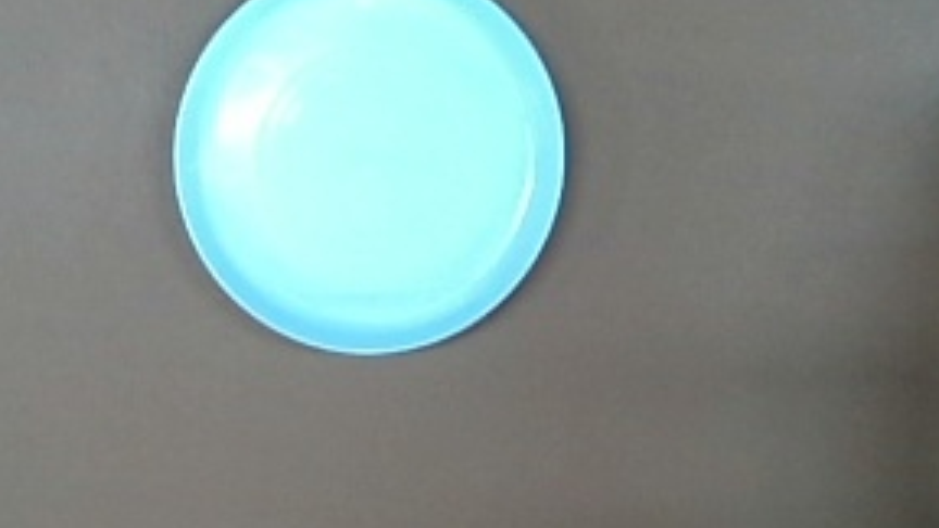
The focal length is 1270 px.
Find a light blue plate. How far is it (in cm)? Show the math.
Position in the image: (366, 132)
Edges: (177, 156), (562, 156)
Size in the image = 562 - 177 = 385 px
Physical size: about 18.3 cm
Distance from the camera = focal length * physical size / size in the image = 1270 * 18.3 / 385 = 60.4 cm
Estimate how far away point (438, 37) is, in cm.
59.6
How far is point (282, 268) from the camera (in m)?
0.619
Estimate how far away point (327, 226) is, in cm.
61.5
